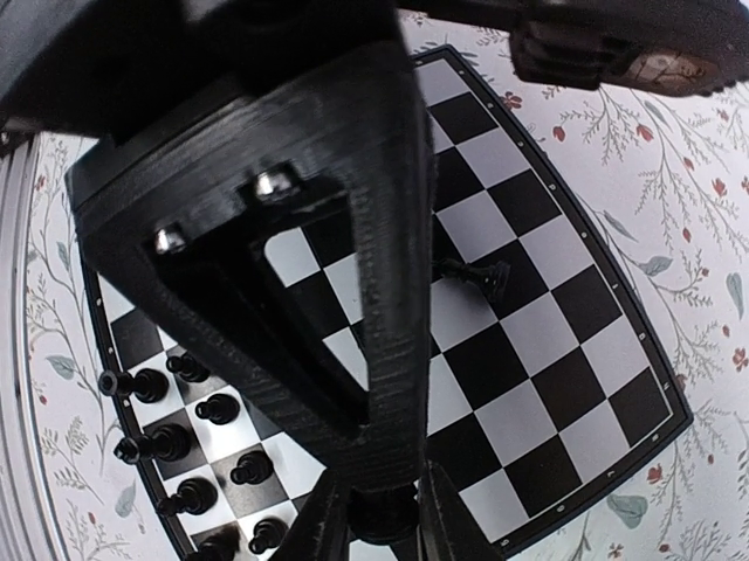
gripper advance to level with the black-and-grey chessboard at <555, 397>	6.9 centimeters
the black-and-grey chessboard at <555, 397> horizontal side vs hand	right
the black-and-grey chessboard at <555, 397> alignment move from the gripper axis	8.5 centimeters right, then 3.8 centimeters down
